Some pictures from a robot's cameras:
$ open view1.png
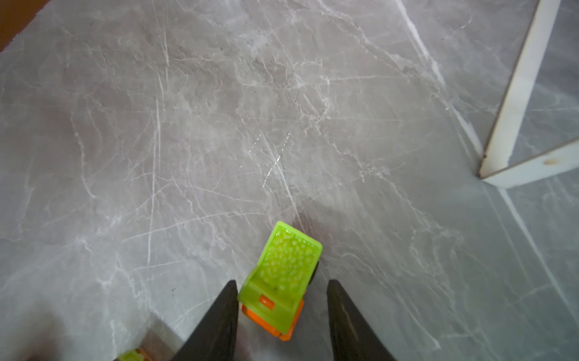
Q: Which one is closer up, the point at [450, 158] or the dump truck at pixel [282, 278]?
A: The dump truck at pixel [282, 278].
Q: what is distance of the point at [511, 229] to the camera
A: 11.2 cm.
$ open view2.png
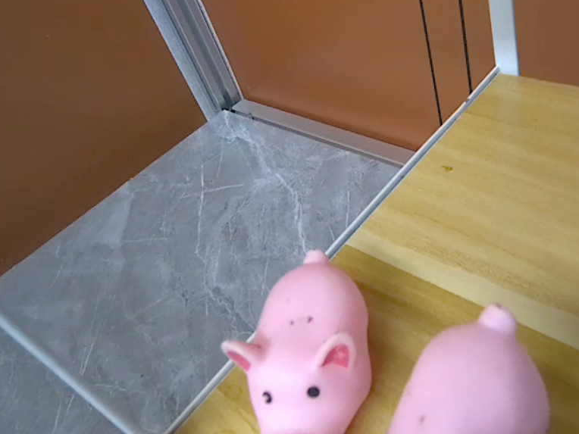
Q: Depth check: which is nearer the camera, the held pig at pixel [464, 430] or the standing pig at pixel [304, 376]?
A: The held pig.
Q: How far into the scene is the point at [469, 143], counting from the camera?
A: 20.2 cm.
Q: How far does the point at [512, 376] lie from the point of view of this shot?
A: 8.4 cm.
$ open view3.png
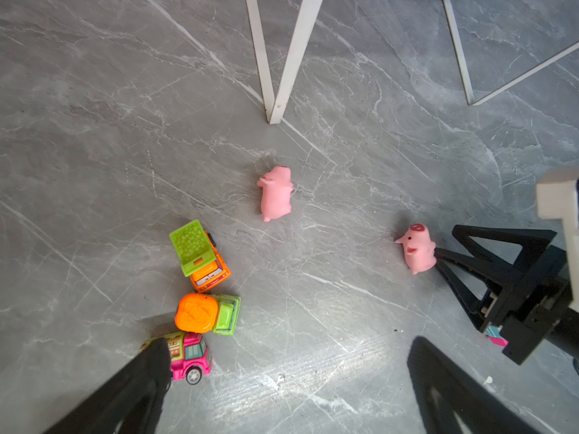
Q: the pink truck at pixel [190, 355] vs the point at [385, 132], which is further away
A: The point at [385, 132].
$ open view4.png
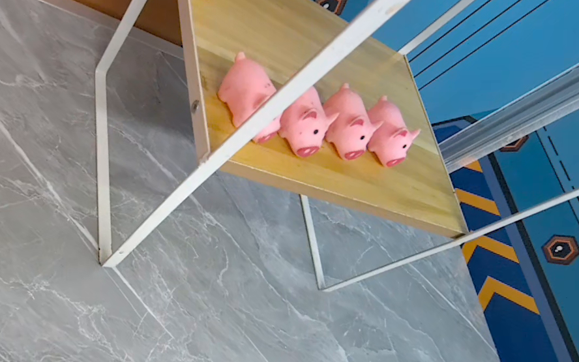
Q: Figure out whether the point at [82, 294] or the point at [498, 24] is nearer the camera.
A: The point at [82, 294].
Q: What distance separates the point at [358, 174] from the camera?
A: 36.7 cm.
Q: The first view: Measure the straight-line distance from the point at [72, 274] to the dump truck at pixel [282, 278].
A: 14.8 cm.
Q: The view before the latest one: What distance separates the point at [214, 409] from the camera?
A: 21.0 cm.
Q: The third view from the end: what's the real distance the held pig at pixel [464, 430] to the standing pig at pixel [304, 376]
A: 5.2 cm.
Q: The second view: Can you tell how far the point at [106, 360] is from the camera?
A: 43.1 cm.
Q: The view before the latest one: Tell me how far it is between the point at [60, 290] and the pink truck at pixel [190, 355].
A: 11.3 cm.
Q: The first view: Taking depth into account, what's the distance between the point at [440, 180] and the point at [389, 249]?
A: 5.1 cm.
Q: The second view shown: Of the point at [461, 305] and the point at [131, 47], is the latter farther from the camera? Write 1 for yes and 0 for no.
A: 1
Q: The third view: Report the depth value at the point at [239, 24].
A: 25.7 cm.
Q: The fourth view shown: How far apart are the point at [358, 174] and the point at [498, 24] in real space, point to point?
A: 47.5 cm.
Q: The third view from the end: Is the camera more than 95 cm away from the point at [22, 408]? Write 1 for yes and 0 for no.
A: 0
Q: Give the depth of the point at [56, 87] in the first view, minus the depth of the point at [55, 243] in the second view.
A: -37.7 cm.
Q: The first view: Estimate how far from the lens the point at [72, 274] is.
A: 13.6 cm.
